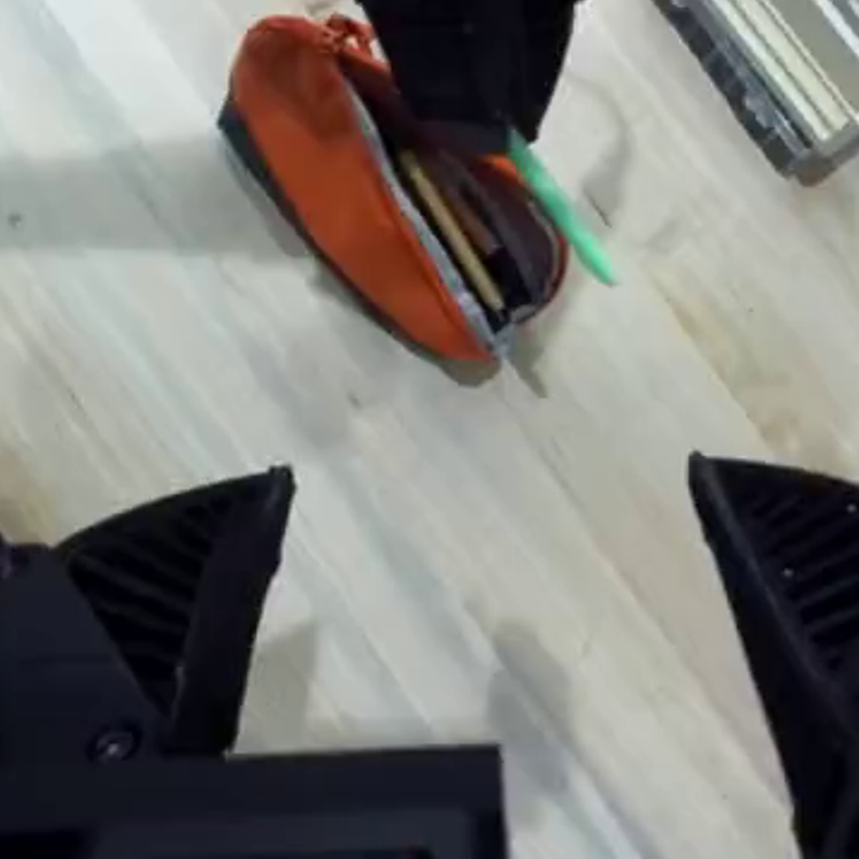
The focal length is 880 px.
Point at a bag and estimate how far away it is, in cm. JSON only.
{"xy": [485, 272], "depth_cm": 53.1}
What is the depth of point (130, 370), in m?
0.498
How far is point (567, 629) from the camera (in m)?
0.524
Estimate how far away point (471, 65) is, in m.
0.304
